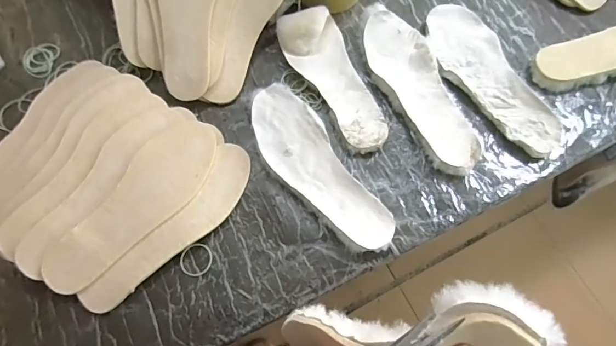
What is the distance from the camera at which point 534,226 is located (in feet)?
4.24

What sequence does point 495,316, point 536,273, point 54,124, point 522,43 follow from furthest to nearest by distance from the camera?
1. point 536,273
2. point 522,43
3. point 54,124
4. point 495,316

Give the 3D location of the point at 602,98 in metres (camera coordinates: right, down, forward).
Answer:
(0.424, -0.108, 0.590)

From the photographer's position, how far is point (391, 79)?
0.61m

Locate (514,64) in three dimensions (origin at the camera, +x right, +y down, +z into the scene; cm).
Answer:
(31.5, -16.5, 62.2)

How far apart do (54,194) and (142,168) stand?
0.11m

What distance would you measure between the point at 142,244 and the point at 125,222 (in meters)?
0.04

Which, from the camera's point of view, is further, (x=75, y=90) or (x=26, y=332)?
(x=75, y=90)

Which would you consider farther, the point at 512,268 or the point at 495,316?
the point at 512,268

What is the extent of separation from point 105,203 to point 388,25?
0.48 m

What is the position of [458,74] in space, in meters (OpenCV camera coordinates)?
(0.222, -0.145, 0.602)

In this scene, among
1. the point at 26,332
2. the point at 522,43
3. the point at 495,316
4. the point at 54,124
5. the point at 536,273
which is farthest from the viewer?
the point at 536,273

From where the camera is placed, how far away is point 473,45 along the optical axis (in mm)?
613

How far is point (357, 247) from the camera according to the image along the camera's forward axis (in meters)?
0.51

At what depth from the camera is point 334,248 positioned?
0.53 meters

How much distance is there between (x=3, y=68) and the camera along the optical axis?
0.64 meters

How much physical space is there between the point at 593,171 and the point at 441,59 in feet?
1.70

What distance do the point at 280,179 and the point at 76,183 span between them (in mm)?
268

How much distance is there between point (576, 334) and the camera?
1.25 meters

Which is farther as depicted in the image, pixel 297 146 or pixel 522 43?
pixel 522 43

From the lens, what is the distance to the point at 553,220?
1.28 metres

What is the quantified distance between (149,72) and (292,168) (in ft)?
0.94

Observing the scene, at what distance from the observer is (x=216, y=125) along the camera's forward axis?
0.60 meters
